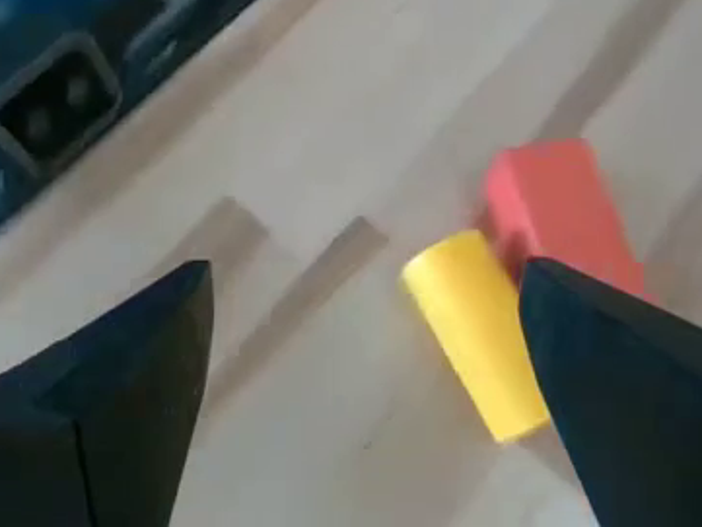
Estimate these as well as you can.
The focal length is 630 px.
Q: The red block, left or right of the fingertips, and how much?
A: Estimate: 0.066 m right.
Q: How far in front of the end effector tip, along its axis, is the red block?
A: 0.087 m.
